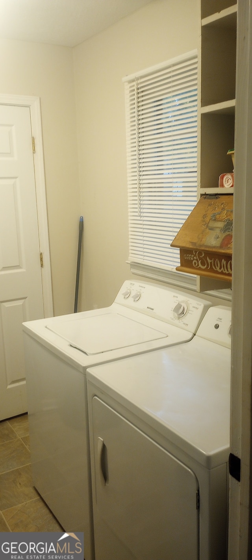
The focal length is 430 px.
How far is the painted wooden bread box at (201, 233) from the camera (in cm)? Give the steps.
Opposite edges: (204, 195), (204, 277)
Physical span ≈ 27.6 cm
Span in the image = 277 − 195 = 82 px
Depth = focal length × physical span ÷ span in the image = 430 × 27.6 ÷ 82 = 144.7 cm
